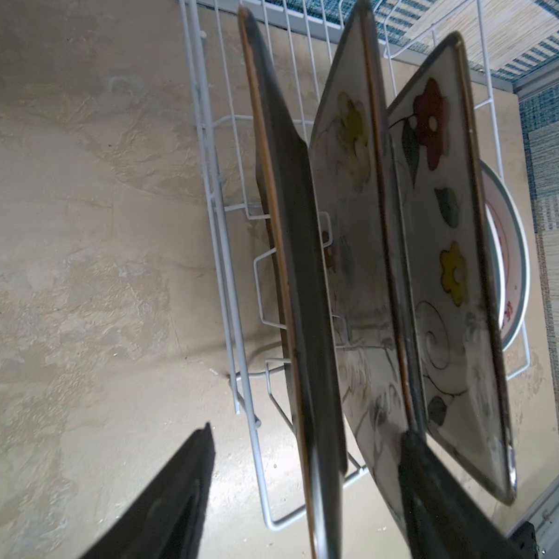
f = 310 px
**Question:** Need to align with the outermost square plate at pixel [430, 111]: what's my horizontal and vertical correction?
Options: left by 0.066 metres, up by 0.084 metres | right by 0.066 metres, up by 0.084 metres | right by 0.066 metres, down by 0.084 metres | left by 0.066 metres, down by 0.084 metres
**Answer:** right by 0.066 metres, up by 0.084 metres

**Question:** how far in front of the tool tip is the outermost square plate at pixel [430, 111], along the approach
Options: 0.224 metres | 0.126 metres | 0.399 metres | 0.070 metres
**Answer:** 0.126 metres

